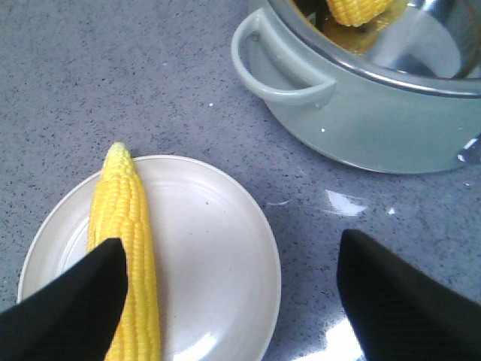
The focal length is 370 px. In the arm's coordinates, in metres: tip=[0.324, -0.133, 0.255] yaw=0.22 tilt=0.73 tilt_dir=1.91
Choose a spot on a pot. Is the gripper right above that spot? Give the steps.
Pot: at (371, 114)
Spot straight below the gripper: (249, 283)
Gap right in the picture ~ 0.079 m
Gap up in the picture ~ 0.095 m
Picture right, in the arm's axes = (cos(yaw), sin(yaw)) = (cos(0.22), sin(0.22)) = (0.976, 0.218)
Picture up, in the arm's axes = (-sin(yaw), cos(yaw)) = (-0.218, 0.976)
Move = gap right * picture right + gap up * picture up = 0.079 * (0.976, 0.218) + 0.095 * (-0.218, 0.976) = (0.056, 0.110) m
Target = tip + move = (0.324, -0.133) + (0.056, 0.110) = (0.380, -0.023) m
Length of the move = sqrt(0.056**2 + 0.110**2) = 0.123 m
Lined up (within 0.02 m)? 0.123 >= 0.02, so no
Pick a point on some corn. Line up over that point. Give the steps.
Corn: at (119, 212)
Spot straight below the gripper: (249, 283)
Gap right in the picture ~ -0.095 m
Gap up in the picture ~ 0.049 m
Picture right, in the arm's axes = (cos(yaw), sin(yaw)) = (cos(0.22), sin(0.22)) = (0.976, 0.218)
Picture up, in the arm's axes = (-sin(yaw), cos(yaw)) = (-0.218, 0.976)
Move = gap right * picture right + gap up * picture up = -0.095 * (0.976, 0.218) + 0.049 * (-0.218, 0.976) = (-0.103, 0.027) m
Target = tip + move = (0.324, -0.133) + (-0.103, 0.027) = (0.221, -0.106) m
Length of the move = sqrt((-0.103)**2 + 0.027**2) = 0.106 m
Lined up already (within 0.02 m)? 0.106 >= 0.02, so no
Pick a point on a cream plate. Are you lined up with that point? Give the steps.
Cream plate: at (218, 256)
Spot straight below the gripper: (249, 283)
Gap right in the picture ~ -0.025 m
Gap up in the picture ~ 0.021 m
Picture right, in the arm's axes = (cos(yaw), sin(yaw)) = (cos(0.22), sin(0.22)) = (0.976, 0.218)
Picture up, in the arm's axes = (-sin(yaw), cos(yaw)) = (-0.218, 0.976)
Move = gap right * picture right + gap up * picture up = -0.025 * (0.976, 0.218) + 0.021 * (-0.218, 0.976) = (-0.029, 0.015) m
Target = tip + move = (0.324, -0.133) + (-0.029, 0.015) = (0.295, -0.118) m
Length of the move = sqrt((-0.029)**2 + 0.015**2) = 0.033 m
Lined up (within 0.02 m)? 0.033 >= 0.02, so no
